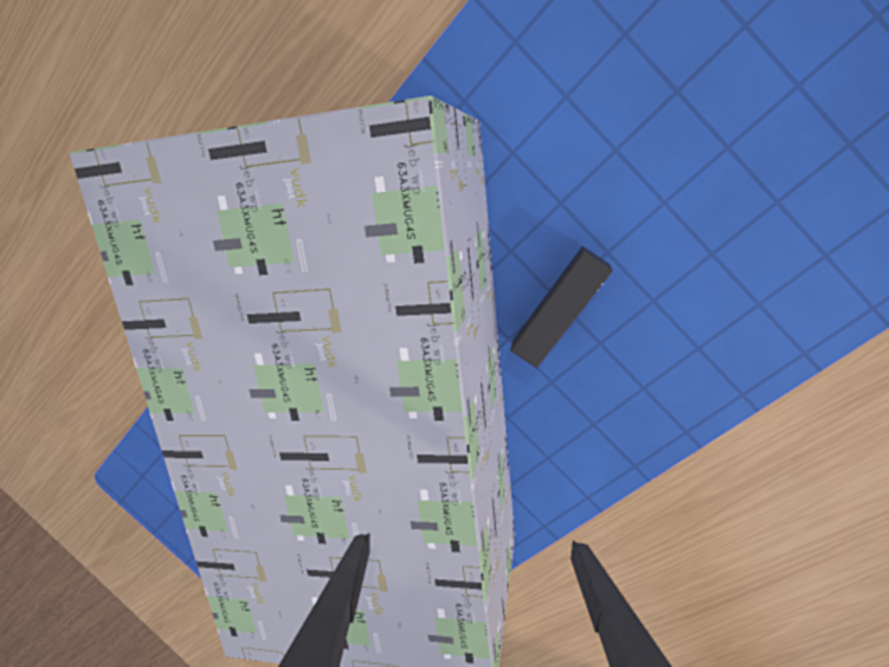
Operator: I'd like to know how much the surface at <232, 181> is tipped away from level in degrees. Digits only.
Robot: 0
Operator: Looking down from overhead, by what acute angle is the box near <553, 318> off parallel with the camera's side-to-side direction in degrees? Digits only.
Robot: 58
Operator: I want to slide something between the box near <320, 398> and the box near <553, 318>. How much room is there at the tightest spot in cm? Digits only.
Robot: 0.8
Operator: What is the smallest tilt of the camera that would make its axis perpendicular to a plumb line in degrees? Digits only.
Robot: 68
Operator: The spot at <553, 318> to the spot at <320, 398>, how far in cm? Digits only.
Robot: 11.3
